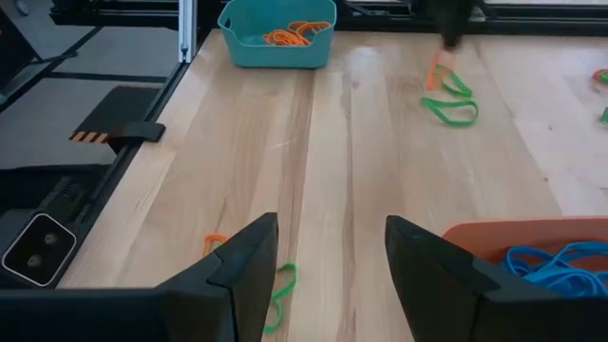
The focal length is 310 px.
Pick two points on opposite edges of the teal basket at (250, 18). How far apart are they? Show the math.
True size ≈ 14.0 cm
Opposite edges: (223, 34), (332, 34)
Size in the image = 332 - 223 = 109 px
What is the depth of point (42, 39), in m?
2.24
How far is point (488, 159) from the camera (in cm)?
31.6
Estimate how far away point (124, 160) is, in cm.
32.4
